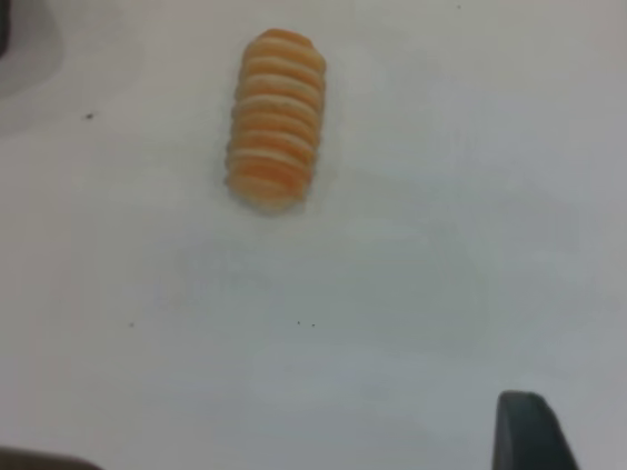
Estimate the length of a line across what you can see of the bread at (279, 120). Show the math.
Actual span ≈ 6.4 cm
Opposite edges: (232, 114), (321, 127)
Span in pixels = sqrt((321 - 232)^2 + (127 - 114)^2) = 90 px
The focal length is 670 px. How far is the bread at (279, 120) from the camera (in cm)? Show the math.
Depth = focal length * actual span / span in pixels = 670 * 6.4 / 90 = 47.6 cm
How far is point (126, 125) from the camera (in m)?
0.508
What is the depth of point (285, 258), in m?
0.467
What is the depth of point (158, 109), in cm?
51.6
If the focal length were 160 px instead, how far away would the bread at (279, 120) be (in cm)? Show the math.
Depth = focal length * actual span / span in pixels = 160 * 6.4 / 90 = 11.4 cm
